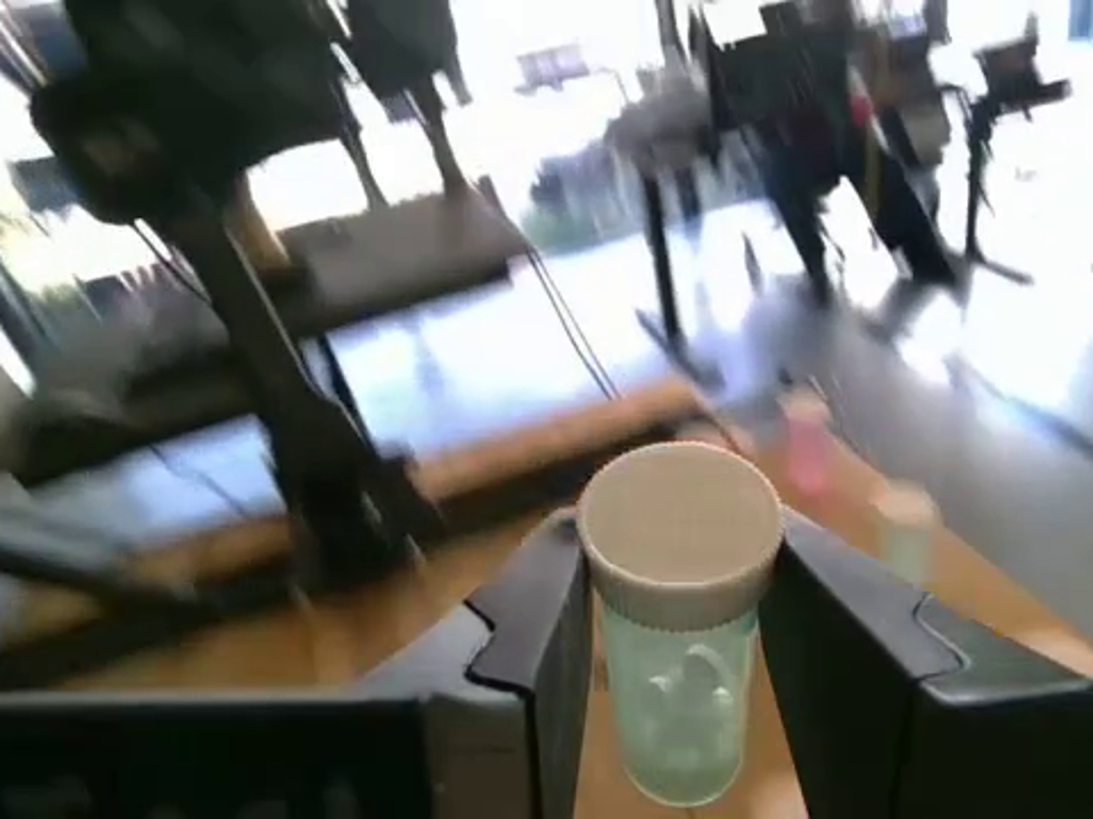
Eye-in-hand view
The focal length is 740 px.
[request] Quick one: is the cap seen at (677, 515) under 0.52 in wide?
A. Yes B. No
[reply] B.
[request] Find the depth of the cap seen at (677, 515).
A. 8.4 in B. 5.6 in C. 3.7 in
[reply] C.
